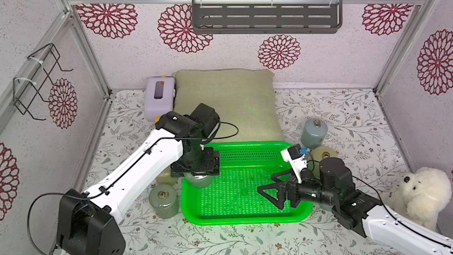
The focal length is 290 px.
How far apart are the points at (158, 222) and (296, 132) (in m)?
0.586
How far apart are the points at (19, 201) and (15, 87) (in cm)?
30.6
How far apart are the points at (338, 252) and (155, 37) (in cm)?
95.0
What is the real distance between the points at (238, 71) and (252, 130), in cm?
32.0
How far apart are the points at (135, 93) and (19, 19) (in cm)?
51.3
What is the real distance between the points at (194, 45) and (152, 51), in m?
0.170
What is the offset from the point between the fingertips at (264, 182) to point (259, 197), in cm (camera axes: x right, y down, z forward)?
0.1, 8.0, 14.5
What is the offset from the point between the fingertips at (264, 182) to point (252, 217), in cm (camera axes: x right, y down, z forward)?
-2.5, 13.0, 10.3
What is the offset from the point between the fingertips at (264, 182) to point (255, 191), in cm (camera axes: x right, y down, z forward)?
-1.2, 6.5, 15.8
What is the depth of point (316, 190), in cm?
69.8
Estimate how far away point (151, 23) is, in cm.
104.2
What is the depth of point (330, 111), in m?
1.171
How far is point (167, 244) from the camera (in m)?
0.844
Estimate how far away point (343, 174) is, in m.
0.624
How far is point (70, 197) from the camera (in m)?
0.440
